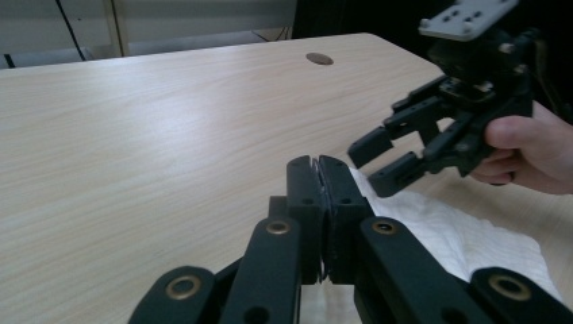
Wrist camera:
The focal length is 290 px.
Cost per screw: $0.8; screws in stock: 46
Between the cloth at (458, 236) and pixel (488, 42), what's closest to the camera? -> pixel (488, 42)
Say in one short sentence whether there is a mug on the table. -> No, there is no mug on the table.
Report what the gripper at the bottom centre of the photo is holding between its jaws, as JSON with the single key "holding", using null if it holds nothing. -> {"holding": null}
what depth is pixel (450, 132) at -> approximately 21.8 centimetres
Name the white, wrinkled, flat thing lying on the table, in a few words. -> a cloth or paper towel
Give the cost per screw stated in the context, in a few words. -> $0.8 per screw
